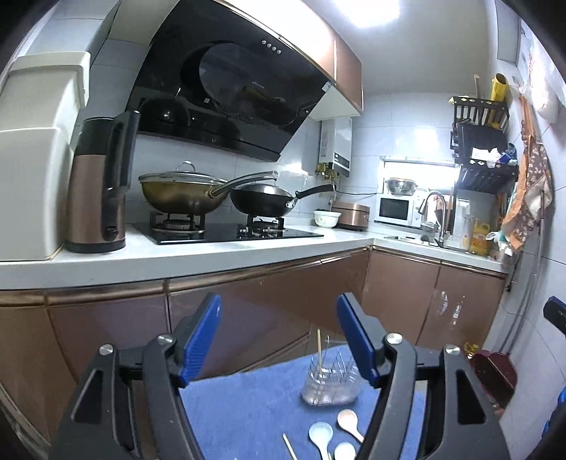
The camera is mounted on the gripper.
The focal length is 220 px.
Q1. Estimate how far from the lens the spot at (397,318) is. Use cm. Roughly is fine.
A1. The camera is 113 cm from the spot at (397,318).

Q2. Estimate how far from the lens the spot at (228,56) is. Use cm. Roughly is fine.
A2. The camera is 56 cm from the spot at (228,56).

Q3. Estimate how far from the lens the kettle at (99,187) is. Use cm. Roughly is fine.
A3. The camera is 28 cm from the kettle at (99,187).

